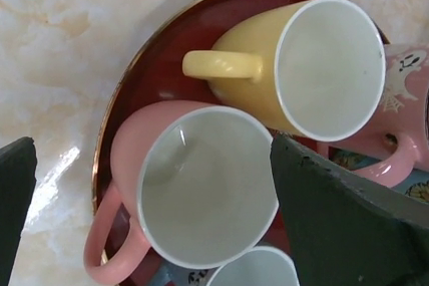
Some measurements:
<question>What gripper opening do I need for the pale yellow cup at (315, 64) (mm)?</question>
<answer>74 mm</answer>
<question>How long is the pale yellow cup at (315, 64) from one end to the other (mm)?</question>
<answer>106 mm</answer>
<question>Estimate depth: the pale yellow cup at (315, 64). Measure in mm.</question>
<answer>267 mm</answer>
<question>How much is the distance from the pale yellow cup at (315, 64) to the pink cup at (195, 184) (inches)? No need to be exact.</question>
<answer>5 in</answer>
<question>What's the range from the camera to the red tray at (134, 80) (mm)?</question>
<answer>269 mm</answer>
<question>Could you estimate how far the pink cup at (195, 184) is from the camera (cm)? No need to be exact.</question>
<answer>27 cm</answer>
